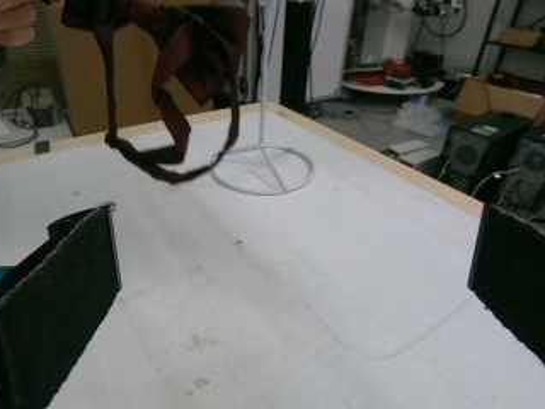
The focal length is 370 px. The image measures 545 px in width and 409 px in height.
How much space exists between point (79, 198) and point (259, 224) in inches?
8.29

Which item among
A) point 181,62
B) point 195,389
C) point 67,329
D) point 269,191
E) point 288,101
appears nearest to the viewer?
point 67,329

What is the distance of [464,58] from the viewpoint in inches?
118.40

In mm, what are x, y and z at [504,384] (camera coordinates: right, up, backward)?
(153, -118, -250)

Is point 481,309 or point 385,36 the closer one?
point 481,309

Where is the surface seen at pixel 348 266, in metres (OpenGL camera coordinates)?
(0.068, -0.056, -0.339)

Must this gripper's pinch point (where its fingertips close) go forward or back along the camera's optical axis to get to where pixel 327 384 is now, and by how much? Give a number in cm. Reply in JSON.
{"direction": "forward", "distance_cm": 13.0}

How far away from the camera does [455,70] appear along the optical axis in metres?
3.065

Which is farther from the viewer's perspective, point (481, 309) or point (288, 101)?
point (288, 101)

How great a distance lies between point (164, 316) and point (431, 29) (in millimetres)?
3476

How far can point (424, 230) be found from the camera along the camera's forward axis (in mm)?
390

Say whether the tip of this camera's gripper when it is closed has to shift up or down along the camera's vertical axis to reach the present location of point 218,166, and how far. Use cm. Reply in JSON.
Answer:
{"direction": "up", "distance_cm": 5.7}

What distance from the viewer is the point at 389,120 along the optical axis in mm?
2644

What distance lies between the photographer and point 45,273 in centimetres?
6.0

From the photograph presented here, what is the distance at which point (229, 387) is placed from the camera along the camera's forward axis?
23.6 cm

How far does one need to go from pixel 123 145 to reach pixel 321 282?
19.3cm

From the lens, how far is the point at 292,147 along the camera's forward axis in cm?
53.8

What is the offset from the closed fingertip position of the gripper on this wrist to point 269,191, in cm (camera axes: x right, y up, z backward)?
(-0.6, 2.1, -32.6)

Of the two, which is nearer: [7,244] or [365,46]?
[7,244]

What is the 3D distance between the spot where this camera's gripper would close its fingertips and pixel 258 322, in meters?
0.188

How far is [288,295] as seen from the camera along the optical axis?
30.6 cm

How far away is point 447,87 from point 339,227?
3.003 meters

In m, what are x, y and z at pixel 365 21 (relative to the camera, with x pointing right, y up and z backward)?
(0.706, 1.399, -2.851)

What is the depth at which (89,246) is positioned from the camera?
76mm

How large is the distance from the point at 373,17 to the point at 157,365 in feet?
10.173

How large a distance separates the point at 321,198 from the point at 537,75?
300.6cm

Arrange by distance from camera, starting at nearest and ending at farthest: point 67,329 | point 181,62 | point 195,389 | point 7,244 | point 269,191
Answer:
point 67,329
point 181,62
point 195,389
point 7,244
point 269,191
